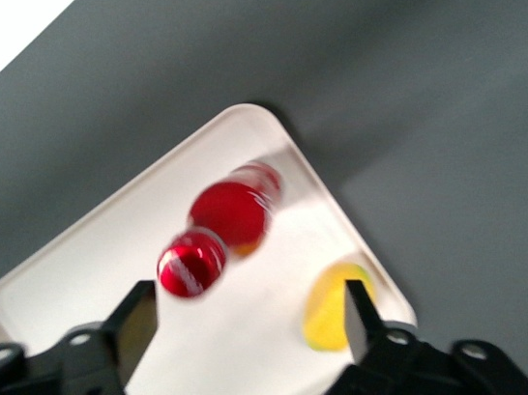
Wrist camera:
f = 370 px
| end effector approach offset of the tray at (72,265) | 19.5 centimetres. |
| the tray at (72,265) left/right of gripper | Left. |
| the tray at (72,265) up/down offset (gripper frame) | Down 7.1 centimetres. |
